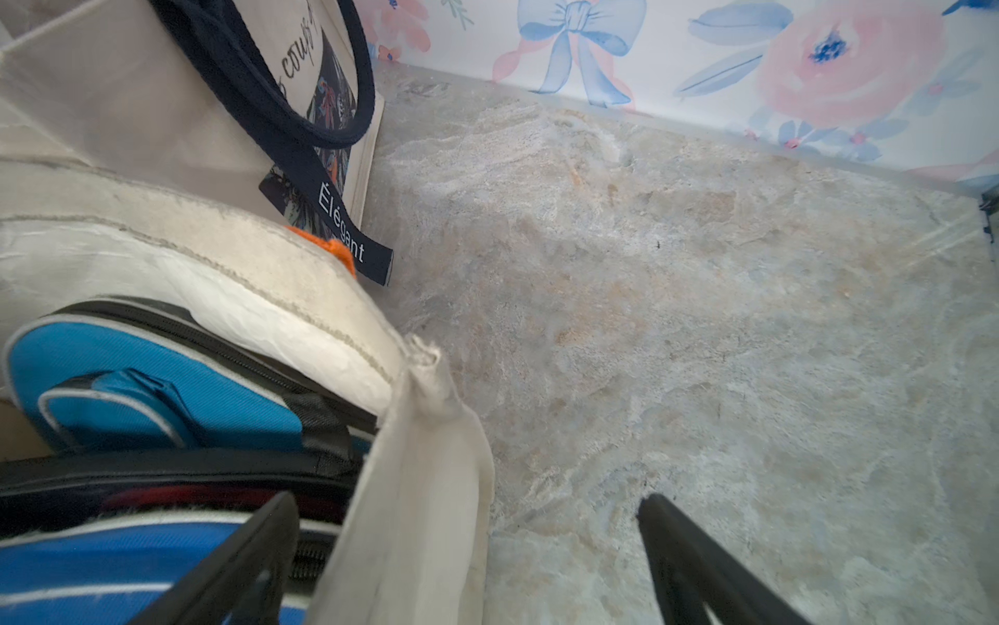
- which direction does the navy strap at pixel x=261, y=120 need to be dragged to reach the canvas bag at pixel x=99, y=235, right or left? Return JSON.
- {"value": "left"}
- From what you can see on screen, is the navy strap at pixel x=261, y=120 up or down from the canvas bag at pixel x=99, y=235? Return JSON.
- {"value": "up"}
